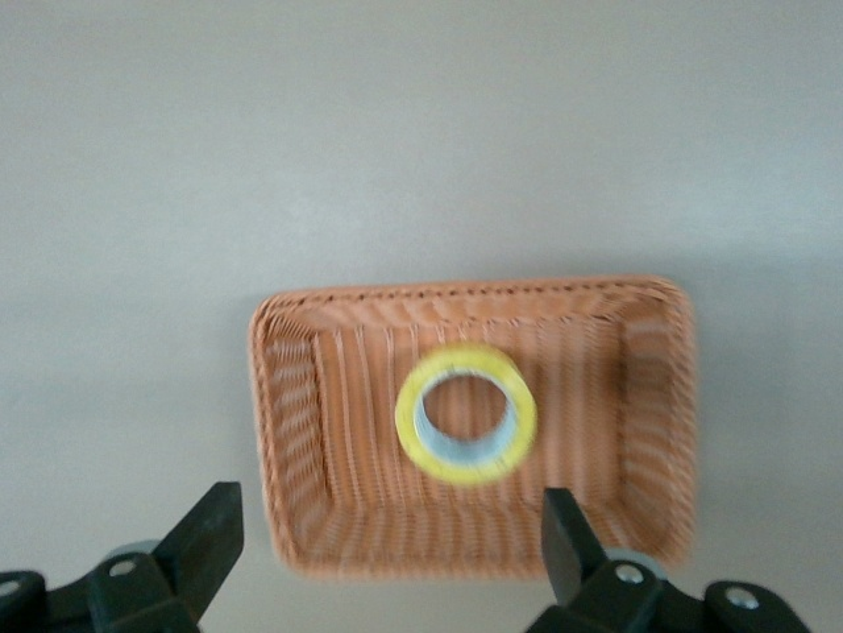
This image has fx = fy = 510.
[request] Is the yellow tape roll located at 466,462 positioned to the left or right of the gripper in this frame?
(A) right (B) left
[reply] A
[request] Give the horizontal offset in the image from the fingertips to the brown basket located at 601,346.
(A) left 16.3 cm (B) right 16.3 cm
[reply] B
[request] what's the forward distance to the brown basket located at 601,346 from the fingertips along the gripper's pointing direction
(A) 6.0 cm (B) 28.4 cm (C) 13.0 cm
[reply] B
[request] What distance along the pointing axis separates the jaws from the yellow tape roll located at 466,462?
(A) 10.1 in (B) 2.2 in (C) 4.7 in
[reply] A
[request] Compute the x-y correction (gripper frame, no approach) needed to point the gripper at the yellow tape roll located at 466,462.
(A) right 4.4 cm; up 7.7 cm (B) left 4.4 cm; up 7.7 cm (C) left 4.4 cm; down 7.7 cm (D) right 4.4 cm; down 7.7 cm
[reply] D
